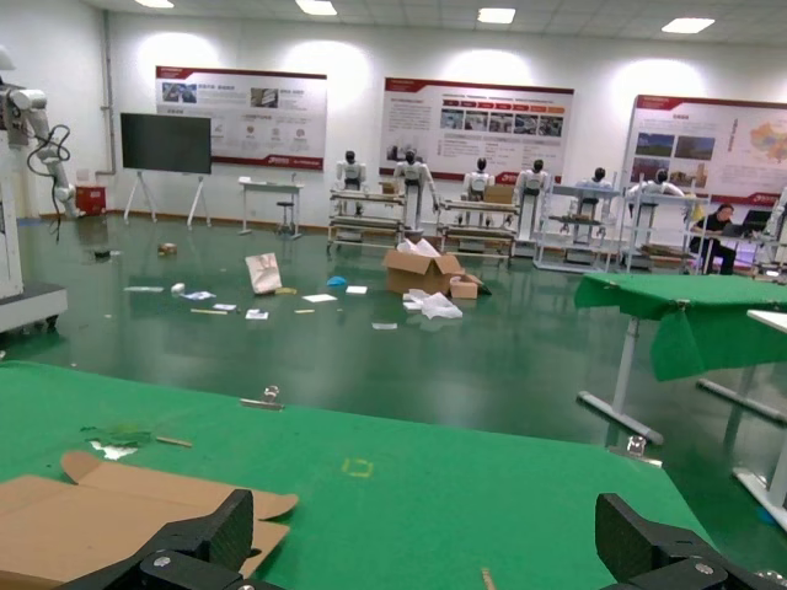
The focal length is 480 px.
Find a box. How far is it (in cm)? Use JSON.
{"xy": [411, 271], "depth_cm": 428.0}
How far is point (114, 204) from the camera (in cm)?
698.0
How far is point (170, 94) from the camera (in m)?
6.625
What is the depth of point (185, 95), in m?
6.621
